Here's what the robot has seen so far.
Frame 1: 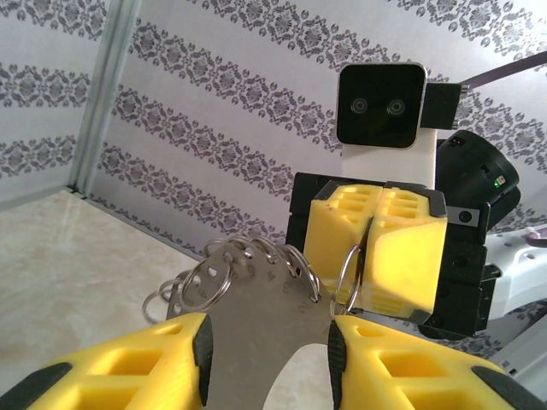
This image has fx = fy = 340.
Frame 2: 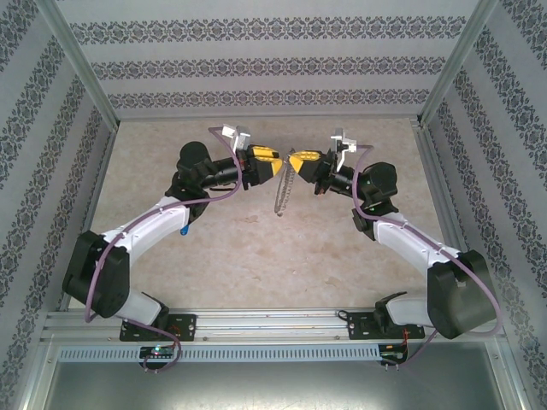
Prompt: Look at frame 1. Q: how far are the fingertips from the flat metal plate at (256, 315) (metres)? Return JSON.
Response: {"value_m": 0.04}

